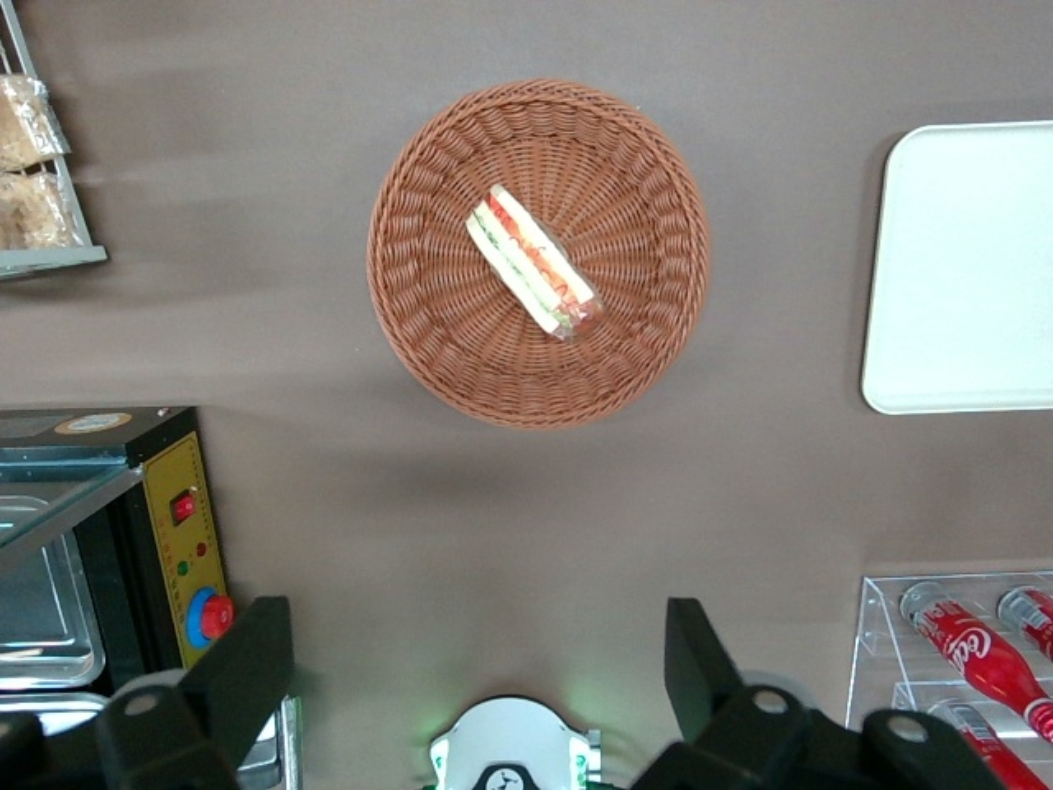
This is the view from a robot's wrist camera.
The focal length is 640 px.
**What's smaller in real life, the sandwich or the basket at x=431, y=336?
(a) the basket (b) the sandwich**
b

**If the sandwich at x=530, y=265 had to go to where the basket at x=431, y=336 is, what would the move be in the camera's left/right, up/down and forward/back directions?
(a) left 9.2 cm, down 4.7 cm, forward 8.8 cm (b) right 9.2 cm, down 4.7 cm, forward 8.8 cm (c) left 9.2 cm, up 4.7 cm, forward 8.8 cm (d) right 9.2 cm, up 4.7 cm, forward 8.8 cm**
a

